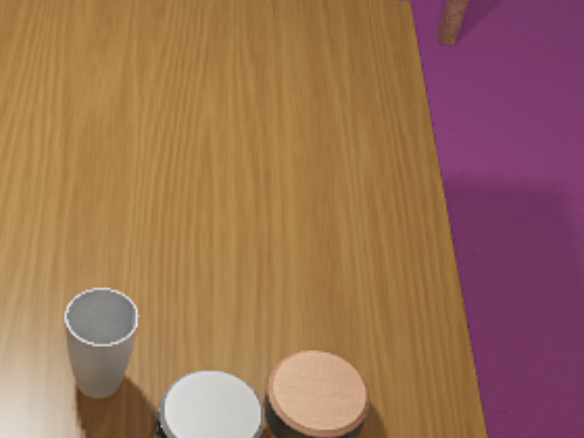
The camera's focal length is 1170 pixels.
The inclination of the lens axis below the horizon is 46 deg.
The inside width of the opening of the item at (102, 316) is 2.1 in.
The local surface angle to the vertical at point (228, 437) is 89 deg.
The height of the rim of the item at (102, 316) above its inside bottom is 3.3 in.
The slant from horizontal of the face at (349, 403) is 0 deg.
